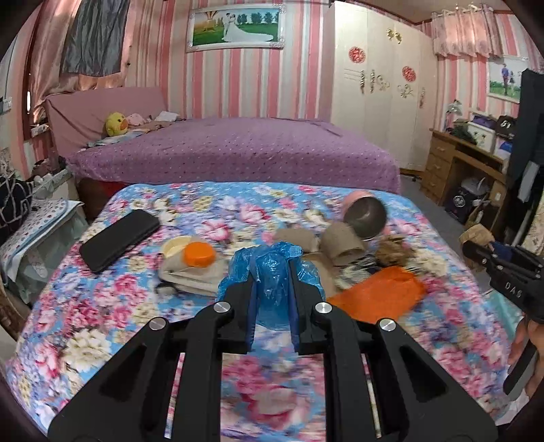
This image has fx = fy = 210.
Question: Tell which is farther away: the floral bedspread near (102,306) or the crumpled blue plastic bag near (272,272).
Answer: the floral bedspread

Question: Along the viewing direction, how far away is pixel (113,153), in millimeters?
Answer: ~944 millimeters

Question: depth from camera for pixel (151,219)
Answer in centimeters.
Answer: ~32.4 centimeters

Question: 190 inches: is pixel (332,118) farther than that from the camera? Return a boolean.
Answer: false

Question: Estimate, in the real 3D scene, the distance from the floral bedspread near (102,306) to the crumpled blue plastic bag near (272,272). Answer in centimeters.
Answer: ~23.6 centimeters

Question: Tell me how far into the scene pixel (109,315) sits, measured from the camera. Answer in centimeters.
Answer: ~17.2 centimeters

